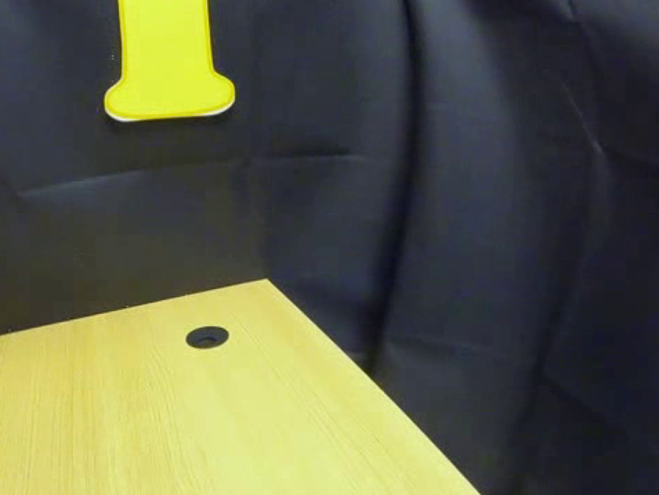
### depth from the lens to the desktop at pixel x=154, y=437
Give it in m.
Approx. 0.332 m.

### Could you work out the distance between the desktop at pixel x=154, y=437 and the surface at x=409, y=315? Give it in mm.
Approx. 488 mm.

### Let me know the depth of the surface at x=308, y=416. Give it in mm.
Approx. 379 mm.

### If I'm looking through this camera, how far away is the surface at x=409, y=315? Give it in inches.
Approx. 28.5 in.

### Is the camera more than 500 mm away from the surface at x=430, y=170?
Yep.

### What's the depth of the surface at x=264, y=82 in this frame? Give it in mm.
Approx. 563 mm.

